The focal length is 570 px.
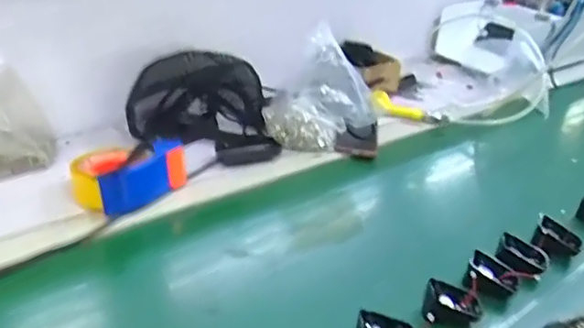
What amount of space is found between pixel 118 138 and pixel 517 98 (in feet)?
2.840

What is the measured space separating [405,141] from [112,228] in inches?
25.77

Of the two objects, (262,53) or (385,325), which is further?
(262,53)

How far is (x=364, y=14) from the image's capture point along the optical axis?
1.559 meters

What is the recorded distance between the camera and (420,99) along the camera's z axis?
4.157 feet

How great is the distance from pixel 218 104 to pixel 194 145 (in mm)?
143

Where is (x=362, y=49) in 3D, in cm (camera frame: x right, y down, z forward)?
(15.7, -25.2, 125.8)

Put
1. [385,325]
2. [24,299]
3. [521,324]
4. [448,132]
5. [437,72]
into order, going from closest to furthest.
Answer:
[385,325], [521,324], [24,299], [448,132], [437,72]

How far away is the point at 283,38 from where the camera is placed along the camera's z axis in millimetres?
1737

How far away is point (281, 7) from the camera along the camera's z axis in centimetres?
169.5

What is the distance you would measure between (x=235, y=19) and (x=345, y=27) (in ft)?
1.182

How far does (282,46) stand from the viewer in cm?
174.7

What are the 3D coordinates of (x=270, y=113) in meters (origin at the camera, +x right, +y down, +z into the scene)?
(-0.040, -0.094, 1.057)

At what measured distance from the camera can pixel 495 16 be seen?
1542mm

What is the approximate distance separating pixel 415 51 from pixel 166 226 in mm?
937

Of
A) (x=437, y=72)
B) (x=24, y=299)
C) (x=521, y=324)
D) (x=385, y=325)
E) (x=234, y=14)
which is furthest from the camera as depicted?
(x=234, y=14)

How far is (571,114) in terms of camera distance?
1676mm

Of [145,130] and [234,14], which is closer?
[145,130]

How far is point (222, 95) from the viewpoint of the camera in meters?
1.050

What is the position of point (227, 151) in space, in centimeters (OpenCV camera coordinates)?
(-10.6, -2.0, 93.0)

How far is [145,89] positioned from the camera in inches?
37.16

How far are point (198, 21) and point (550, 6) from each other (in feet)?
3.302

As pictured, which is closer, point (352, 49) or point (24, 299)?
point (24, 299)
